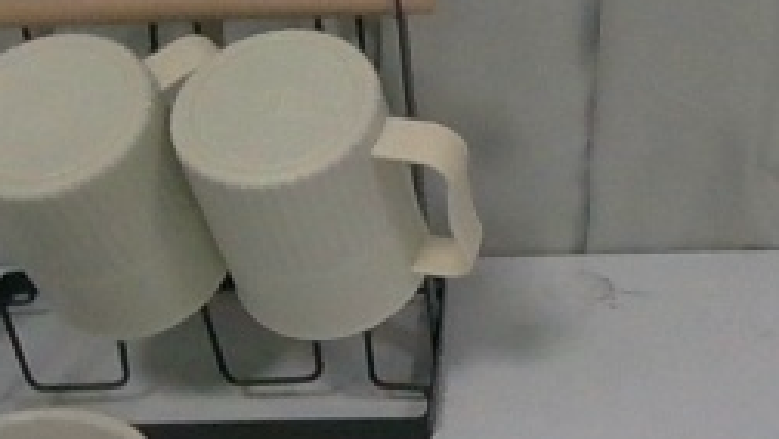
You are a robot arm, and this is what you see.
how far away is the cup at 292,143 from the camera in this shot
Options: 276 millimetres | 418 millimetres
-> 418 millimetres
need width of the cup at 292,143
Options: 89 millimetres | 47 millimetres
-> 89 millimetres
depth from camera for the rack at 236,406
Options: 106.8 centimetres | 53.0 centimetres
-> 53.0 centimetres
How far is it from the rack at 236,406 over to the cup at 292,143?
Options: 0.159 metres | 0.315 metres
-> 0.159 metres
